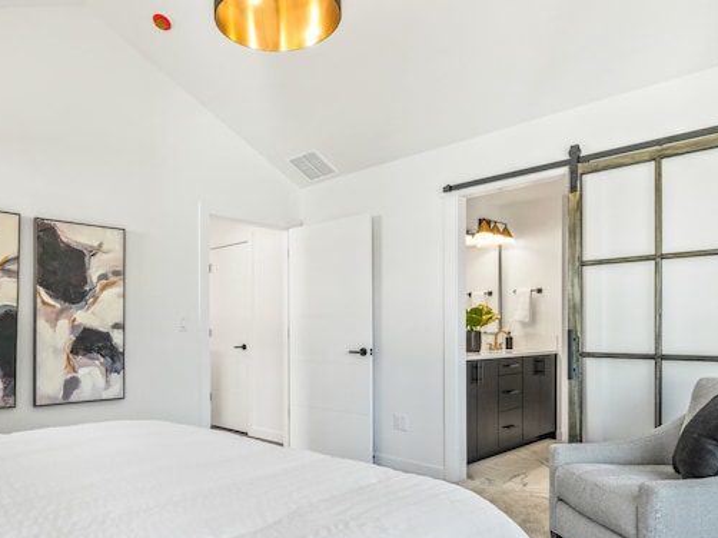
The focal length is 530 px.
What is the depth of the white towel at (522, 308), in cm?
530.5
